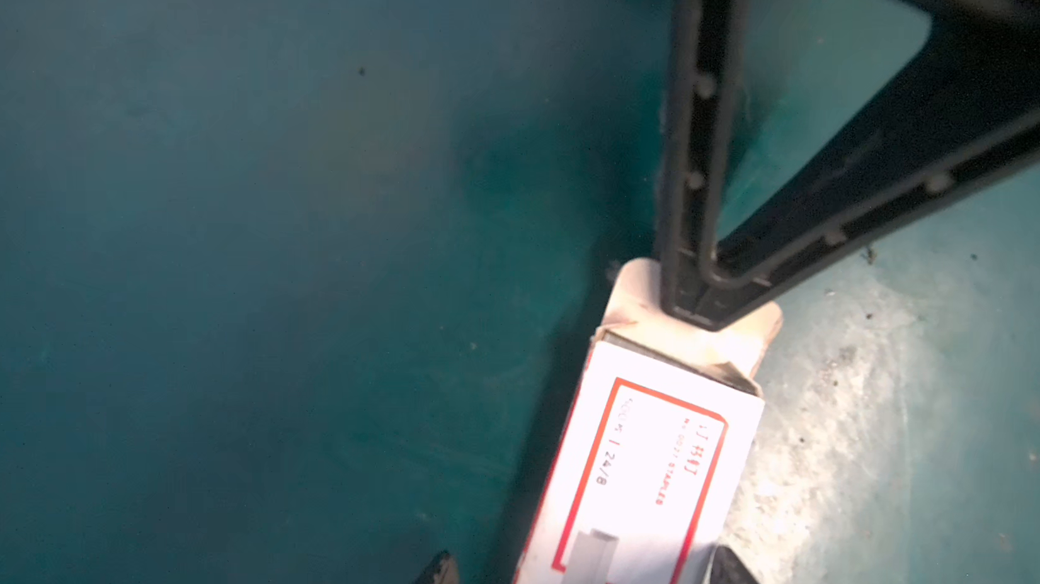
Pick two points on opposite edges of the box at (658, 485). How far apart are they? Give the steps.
Physical size ≈ 3.6 cm
Edge pixels: (558, 452), (728, 508)
Apparent size = √((728 − 558)² + (508 − 452)²) = 179 px
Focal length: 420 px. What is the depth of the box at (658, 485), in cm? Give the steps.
Distance = focal length × physical size / apparent size = 420 × 3.6 / 179 = 8.4 cm
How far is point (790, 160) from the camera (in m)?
0.114
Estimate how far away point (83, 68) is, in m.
0.118
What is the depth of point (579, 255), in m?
0.112
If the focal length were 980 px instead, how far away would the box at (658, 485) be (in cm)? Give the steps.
Distance = focal length × physical size / apparent size = 980 × 3.6 / 179 = 19.7 cm
